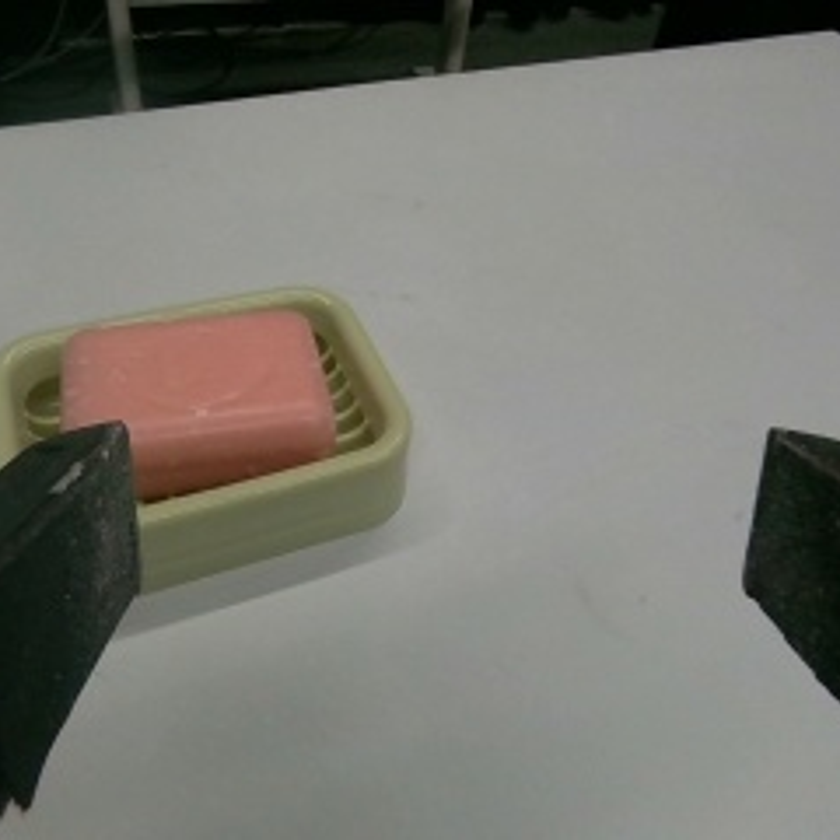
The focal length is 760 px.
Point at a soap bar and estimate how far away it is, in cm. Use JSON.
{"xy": [211, 383], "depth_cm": 21.9}
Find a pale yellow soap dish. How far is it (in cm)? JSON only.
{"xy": [215, 530], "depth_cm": 21.5}
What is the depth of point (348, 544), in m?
0.24
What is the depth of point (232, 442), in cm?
21.3
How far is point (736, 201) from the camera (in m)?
0.40
